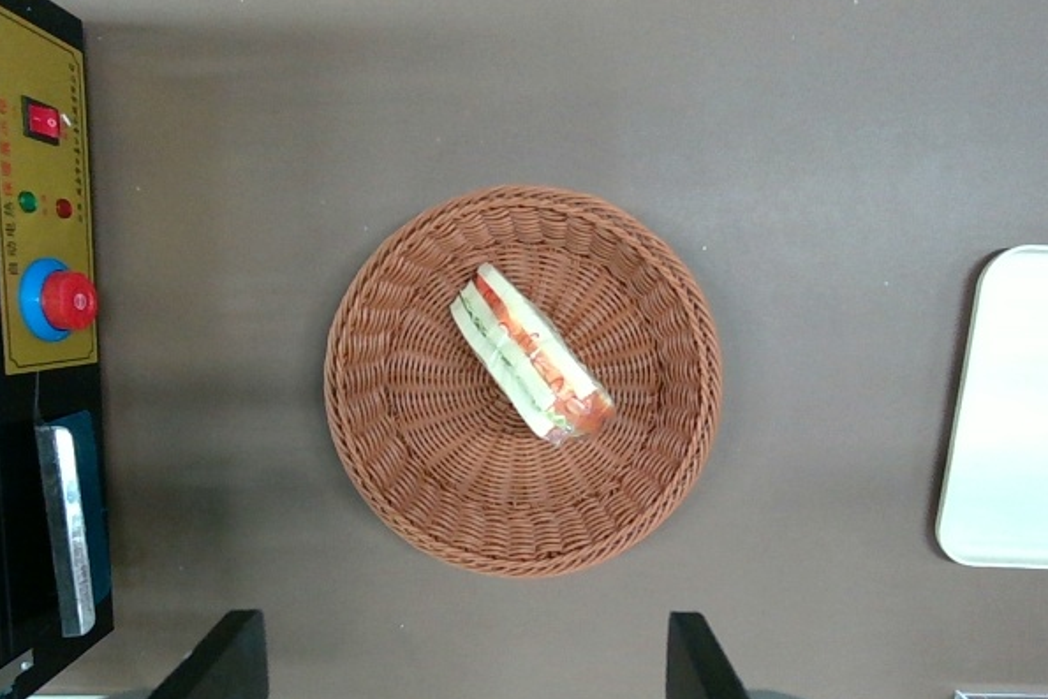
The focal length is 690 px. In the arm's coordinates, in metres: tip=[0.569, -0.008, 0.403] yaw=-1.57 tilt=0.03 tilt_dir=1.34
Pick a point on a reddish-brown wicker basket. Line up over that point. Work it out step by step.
Reddish-brown wicker basket: pixel (437, 451)
Where the gripper would land: (517, 388)
Gap right in the picture: about -0.065 m
Gap up in the picture: about -0.050 m
Picture right, in the arm's axes = (cos(yaw), sin(yaw)) = (cos(-1.57), sin(-1.57)) = (0.001, -1.000)
Picture up, in the arm's axes = (-sin(yaw), cos(yaw)) = (1.000, 0.001)
Move = gap right * picture right + gap up * picture up = -0.065 * (0.001, -1.000) + (-0.050) * (1.000, 0.001) = (-0.050, 0.065) m
New position = tip + move = (0.569, -0.008) + (-0.050, 0.065) = (0.519, 0.057) m
Length of the move = sqrt((-0.050)^2 + 0.065^2) = 0.082 m
Already lined up (within 0.02 m)? 0.082 >= 0.02, so no
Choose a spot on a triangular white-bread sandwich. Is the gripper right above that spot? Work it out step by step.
Triangular white-bread sandwich: pixel (559, 398)
Where the gripper would land: (517, 388)
Gap right in the picture: about 0.030 m
Gap up in the picture: about 0.011 m
Picture right, in the arm's axes = (cos(yaw), sin(yaw)) = (cos(-1.57), sin(-1.57)) = (0.001, -1.000)
Picture up, in the arm's axes = (-sin(yaw), cos(yaw)) = (1.000, 0.001)
Move = gap right * picture right + gap up * picture up = 0.030 * (0.001, -1.000) + 0.011 * (1.000, 0.001) = (0.011, -0.030) m
New position = tip + move = (0.569, -0.008) + (0.011, -0.030) = (0.580, -0.038) m
Length of the move = sqrt(0.011^2 + (-0.030)^2) = 0.032 m
Lined up (within 0.02 m)? 0.032 >= 0.02, so no
